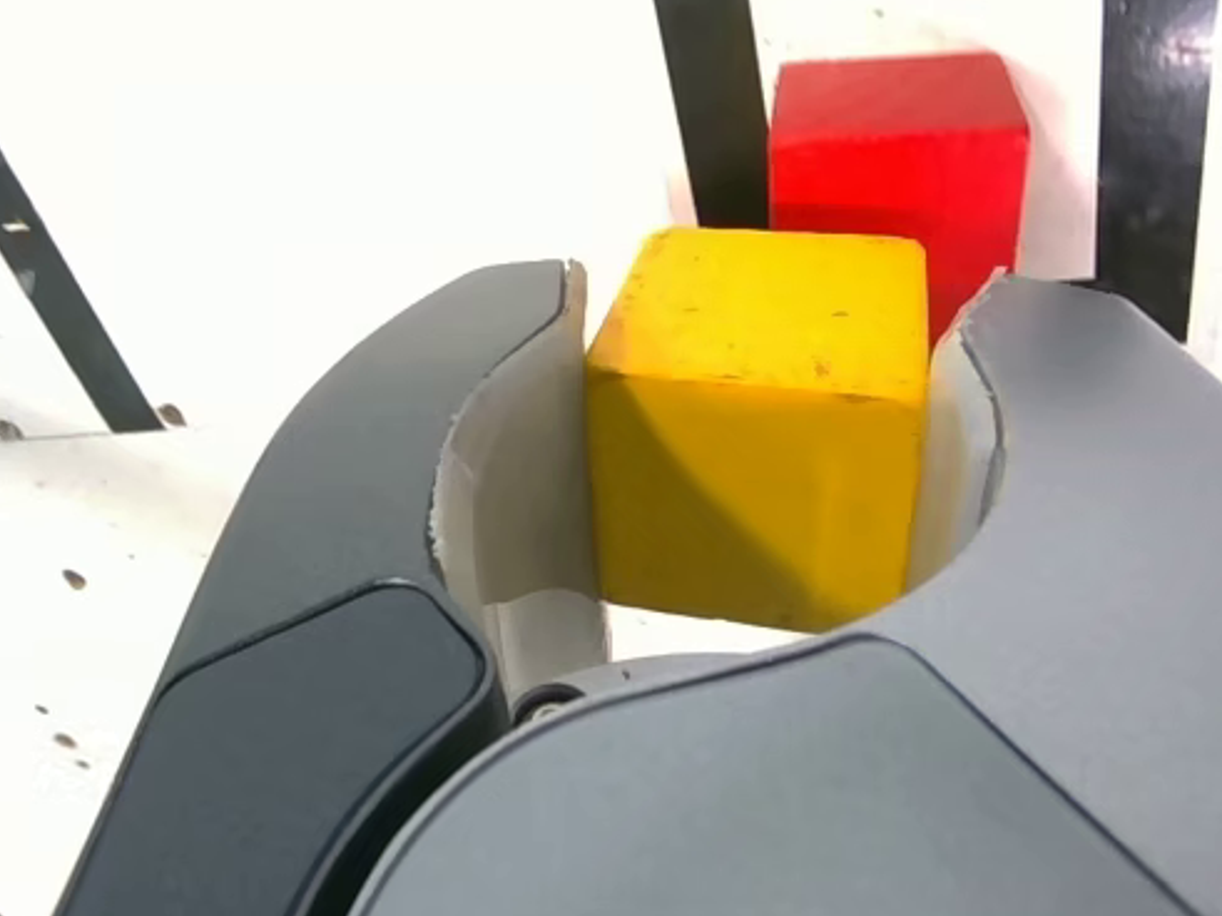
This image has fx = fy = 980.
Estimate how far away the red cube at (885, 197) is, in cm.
15.2
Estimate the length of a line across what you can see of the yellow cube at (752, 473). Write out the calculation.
Actual span: about 5.3 cm
Edges: (746, 620), (763, 232)
Span in the image = sqrt((763 - 746)^2 + (620 - 232)^2) = 388 px
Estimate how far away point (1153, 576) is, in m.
0.065
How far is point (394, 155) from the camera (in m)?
0.219
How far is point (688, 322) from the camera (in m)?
0.121
